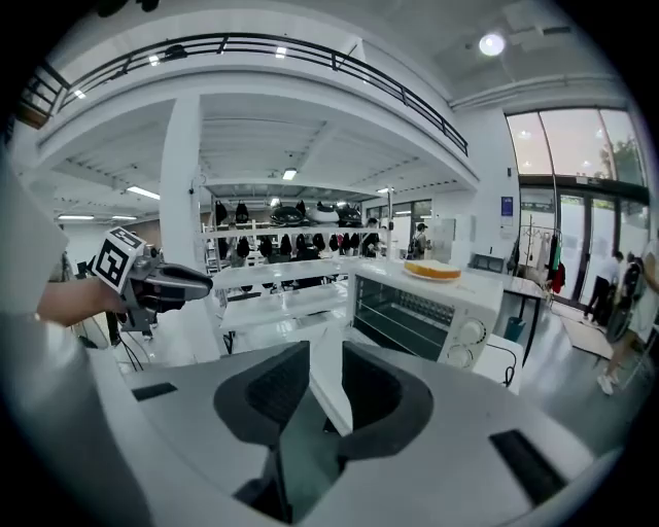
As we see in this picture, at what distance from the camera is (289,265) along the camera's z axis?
5.945 ft

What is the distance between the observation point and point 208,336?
110.4cm

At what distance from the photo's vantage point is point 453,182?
322.3cm

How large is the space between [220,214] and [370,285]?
1752 millimetres

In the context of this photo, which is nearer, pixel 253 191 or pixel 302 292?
pixel 253 191

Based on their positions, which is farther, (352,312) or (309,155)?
(309,155)

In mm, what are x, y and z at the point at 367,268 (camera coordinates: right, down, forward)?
(127, 7, 488)

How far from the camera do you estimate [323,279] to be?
7.560 ft

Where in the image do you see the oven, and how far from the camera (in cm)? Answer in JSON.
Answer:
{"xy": [432, 310], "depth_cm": 50.5}

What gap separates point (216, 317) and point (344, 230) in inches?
57.87

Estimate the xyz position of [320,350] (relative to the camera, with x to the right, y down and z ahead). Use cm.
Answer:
(-2.3, 28.9, 49.4)

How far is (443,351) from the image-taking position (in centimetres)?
25.4

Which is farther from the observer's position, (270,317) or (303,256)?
(303,256)

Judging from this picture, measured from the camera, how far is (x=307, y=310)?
154.4cm

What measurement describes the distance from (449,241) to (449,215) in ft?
2.68

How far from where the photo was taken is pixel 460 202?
319.5cm

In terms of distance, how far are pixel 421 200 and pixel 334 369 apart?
5.53m

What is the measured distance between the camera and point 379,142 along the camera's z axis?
2.06 metres
